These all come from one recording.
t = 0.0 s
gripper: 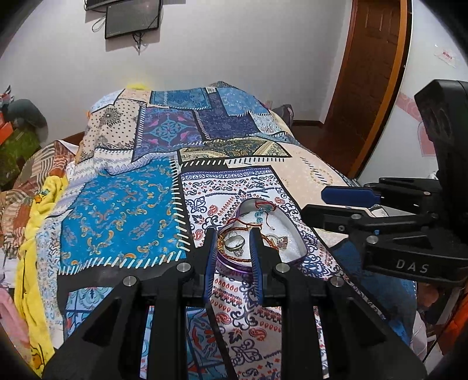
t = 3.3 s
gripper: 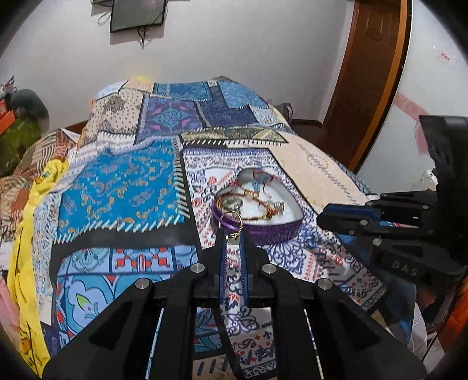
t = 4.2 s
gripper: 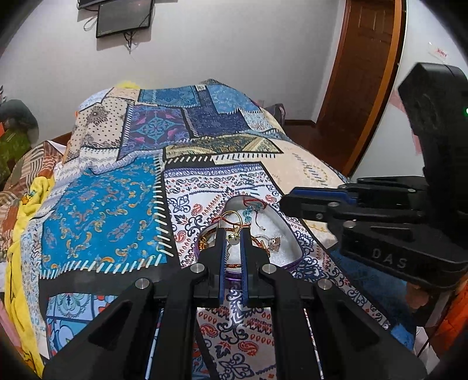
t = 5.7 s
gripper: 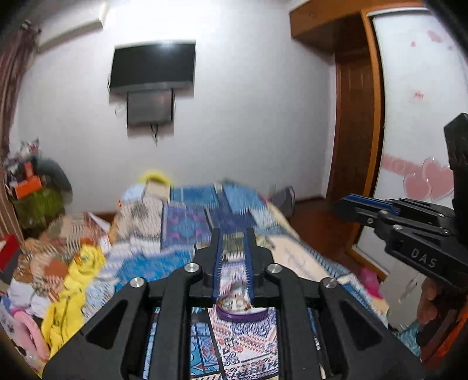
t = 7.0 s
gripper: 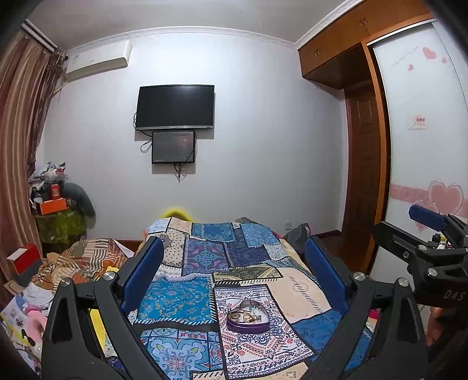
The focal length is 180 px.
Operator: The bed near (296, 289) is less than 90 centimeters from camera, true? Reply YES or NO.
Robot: YES
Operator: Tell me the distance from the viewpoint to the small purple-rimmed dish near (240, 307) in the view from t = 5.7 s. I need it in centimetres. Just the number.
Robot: 29
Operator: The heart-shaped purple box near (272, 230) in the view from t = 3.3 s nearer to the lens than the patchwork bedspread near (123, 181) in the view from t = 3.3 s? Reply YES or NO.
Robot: YES
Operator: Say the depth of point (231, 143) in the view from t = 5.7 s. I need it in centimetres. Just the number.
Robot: 165
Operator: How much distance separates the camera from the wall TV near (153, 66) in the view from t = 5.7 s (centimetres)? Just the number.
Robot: 111
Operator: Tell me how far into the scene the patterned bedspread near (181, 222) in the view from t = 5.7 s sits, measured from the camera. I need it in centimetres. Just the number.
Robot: 72
